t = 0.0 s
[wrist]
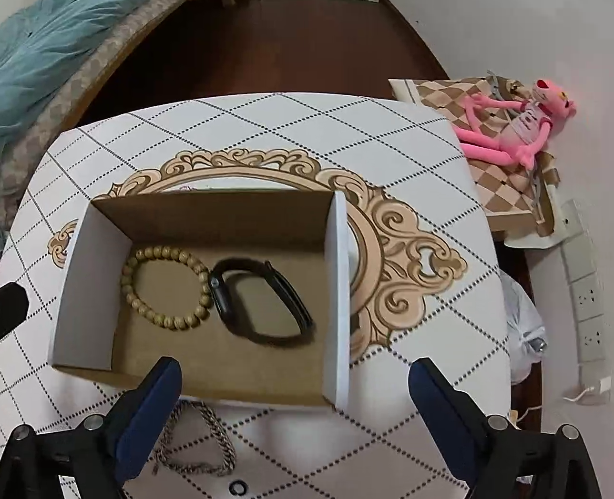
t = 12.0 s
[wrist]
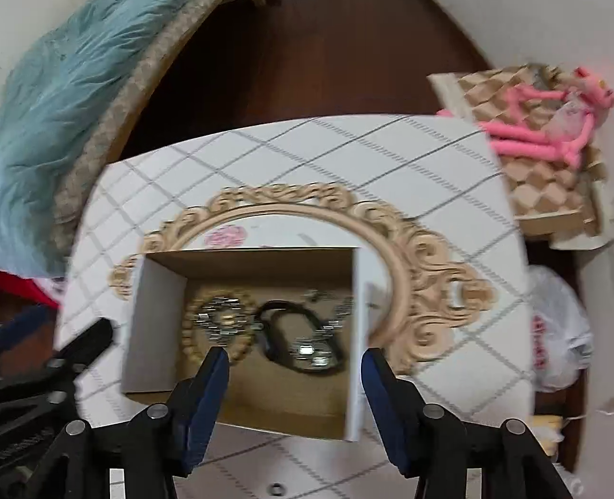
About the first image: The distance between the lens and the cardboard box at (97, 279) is 7.0 inches.
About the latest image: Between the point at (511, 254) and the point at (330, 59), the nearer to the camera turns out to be the point at (511, 254).
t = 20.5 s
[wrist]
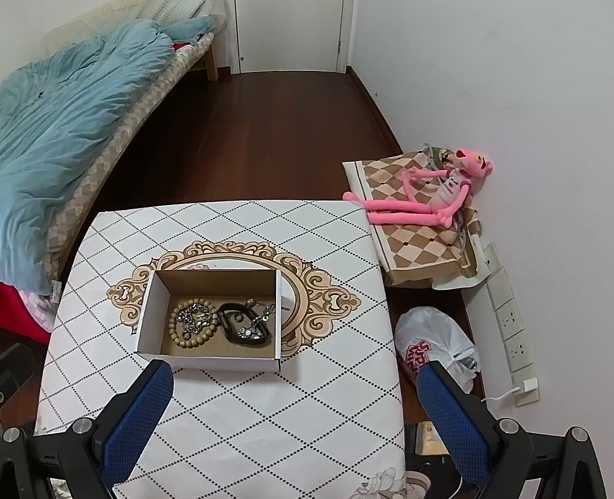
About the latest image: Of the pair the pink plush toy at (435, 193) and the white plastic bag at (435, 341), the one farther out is the pink plush toy.
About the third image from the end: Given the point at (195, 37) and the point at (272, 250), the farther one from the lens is the point at (195, 37).
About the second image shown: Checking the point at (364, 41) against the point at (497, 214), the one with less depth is the point at (497, 214).
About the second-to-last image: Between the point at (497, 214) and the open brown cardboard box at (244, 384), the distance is 11.2 inches.
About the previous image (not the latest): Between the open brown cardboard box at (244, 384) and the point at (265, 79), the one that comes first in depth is the open brown cardboard box at (244, 384).
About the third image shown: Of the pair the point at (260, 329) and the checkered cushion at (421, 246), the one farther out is the checkered cushion at (421, 246).
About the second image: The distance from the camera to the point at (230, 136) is 13.7 inches.
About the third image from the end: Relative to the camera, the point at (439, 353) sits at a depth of 7.8 inches.
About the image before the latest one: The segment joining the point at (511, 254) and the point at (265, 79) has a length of 46.7 inches.
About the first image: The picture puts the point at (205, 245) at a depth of 8.8 inches.
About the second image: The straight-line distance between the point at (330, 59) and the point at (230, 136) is 40.2 inches.
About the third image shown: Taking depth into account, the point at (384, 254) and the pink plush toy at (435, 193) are 10.3 inches apart.
